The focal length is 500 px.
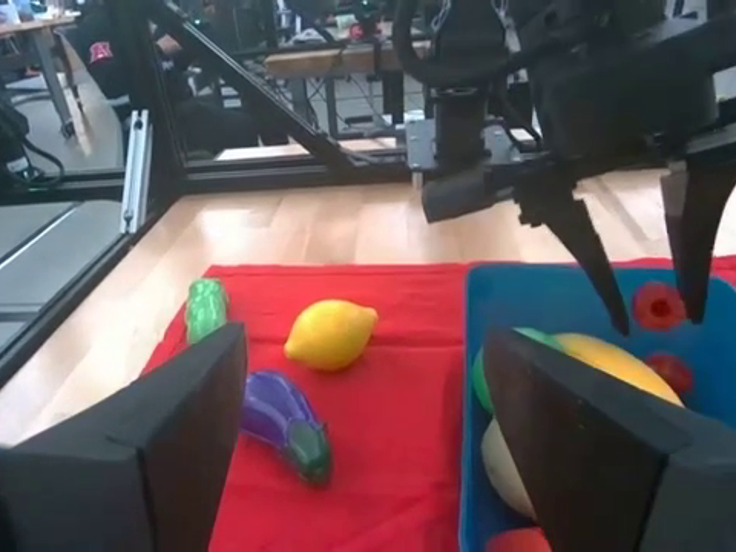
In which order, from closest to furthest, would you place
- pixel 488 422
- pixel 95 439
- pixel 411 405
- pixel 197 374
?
pixel 95 439, pixel 197 374, pixel 488 422, pixel 411 405

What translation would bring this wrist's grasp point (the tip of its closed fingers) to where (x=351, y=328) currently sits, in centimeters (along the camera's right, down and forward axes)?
(-1.1, 1.4, 19.5)

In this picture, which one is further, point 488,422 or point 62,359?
point 62,359

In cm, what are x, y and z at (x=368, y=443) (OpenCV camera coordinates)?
(0.0, 8.9, 26.5)

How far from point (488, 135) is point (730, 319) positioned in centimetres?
39.1

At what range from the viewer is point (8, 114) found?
56.5 centimetres

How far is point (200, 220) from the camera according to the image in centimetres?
53.8

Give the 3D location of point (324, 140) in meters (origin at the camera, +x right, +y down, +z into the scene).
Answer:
(-0.052, -0.157, 0.570)

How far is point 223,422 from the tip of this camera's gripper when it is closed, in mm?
36

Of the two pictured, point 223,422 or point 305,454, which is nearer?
point 223,422

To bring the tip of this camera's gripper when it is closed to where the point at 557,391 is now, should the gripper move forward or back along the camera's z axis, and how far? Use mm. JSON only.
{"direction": "back", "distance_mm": 29}

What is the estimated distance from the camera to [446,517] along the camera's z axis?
227 mm

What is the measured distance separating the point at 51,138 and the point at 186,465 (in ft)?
13.644

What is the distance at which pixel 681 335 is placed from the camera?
27.3 centimetres

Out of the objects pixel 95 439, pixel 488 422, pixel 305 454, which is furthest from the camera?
pixel 488 422

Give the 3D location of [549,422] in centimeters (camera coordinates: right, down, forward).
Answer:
(3.0, 2.4, 8.4)

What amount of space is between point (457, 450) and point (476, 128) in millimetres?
406

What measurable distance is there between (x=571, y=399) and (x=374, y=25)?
5.542ft

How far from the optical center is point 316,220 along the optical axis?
1.696ft

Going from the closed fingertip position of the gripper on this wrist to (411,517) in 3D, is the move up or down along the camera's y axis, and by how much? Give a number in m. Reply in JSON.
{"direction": "down", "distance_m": 0.092}

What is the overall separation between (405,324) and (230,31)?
182.1cm

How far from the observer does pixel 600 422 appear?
0.071m

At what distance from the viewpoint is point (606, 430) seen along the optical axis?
70 mm

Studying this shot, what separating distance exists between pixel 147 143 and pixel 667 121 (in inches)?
20.27

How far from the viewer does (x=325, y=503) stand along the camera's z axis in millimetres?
234

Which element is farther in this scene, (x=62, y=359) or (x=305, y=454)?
(x=62, y=359)

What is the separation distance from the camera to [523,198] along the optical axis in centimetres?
24.6
